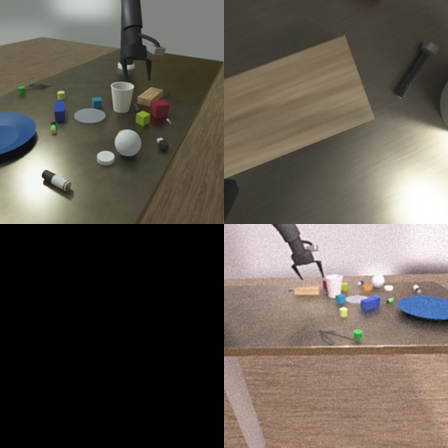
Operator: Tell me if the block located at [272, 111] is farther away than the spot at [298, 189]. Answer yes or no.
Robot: No.
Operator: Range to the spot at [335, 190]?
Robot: Roughly 20.2 centimeters.
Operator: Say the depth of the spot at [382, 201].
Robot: Roughly 20.6 centimeters.
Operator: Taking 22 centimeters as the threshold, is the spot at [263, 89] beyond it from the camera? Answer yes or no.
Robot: No.
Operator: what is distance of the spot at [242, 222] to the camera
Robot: Roughly 20.1 centimeters.
